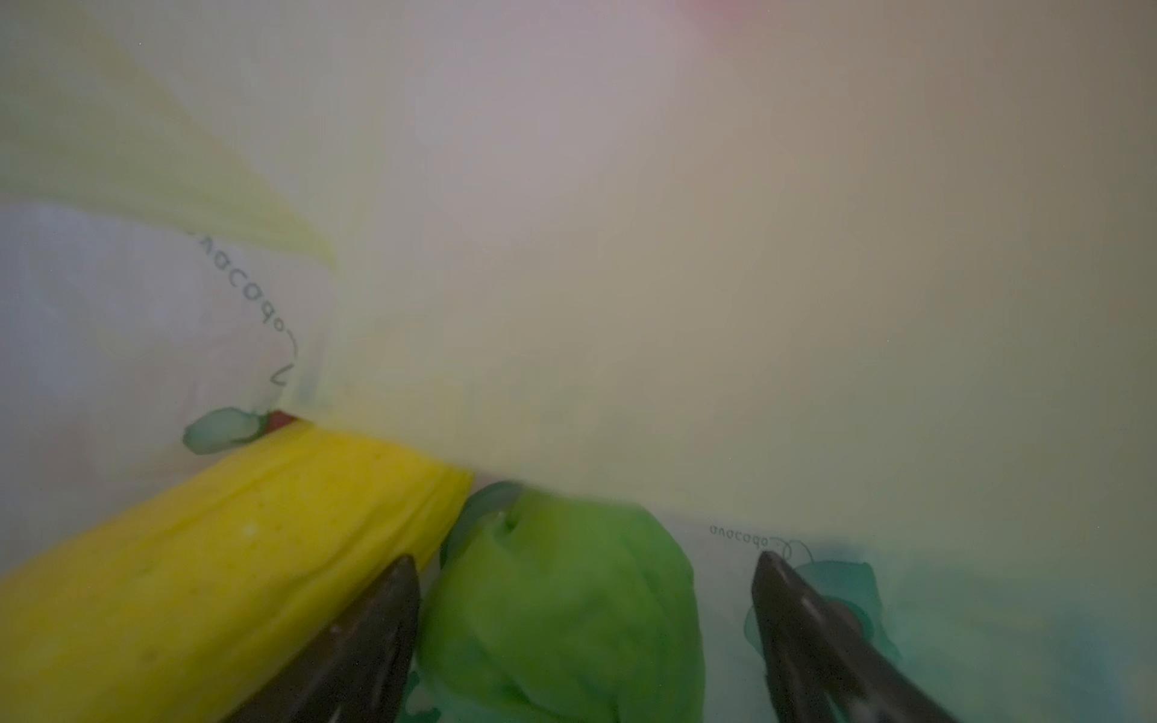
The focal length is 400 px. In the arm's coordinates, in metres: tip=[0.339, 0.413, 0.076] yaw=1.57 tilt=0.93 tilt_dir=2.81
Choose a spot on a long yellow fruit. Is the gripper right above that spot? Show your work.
Long yellow fruit: at (163, 613)
Going straight down, the gripper lands at: (514, 557)
Error right in the image ≈ -0.077 m
Error up in the image ≈ -0.003 m
Image right, in the arm's axes = (cos(yaw), sin(yaw)) = (cos(1.57), sin(1.57)) = (0.001, 1.000)
Image up, in the arm's axes = (-sin(yaw), cos(yaw)) = (-1.000, 0.001)
Move = error right × image right + error up × image up = -0.077 × (0.001, 1.000) + (-0.003) × (-1.000, 0.001) = (0.003, -0.077) m
Goal = tip + move = (0.339, 0.413) + (0.003, -0.077) = (0.342, 0.336) m
Distance to move = √(0.003² + (-0.077)²) = 0.077 m
Lined up (within 0.02 m)? 0.077 ≥ 0.02, so no
